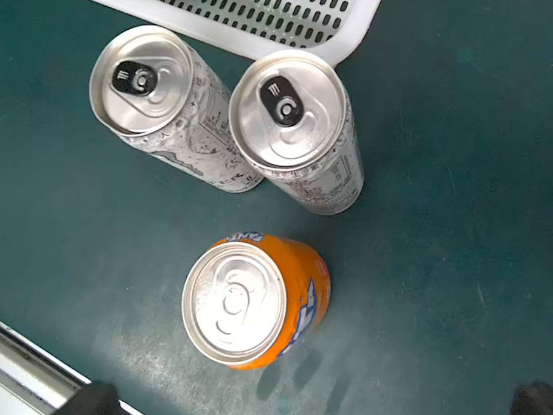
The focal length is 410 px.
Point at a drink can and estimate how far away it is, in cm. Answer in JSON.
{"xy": [256, 294], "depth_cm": 20.2}
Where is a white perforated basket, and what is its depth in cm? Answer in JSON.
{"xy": [309, 2], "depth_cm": 36.1}
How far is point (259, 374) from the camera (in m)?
0.306
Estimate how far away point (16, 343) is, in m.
0.339
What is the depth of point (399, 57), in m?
0.342
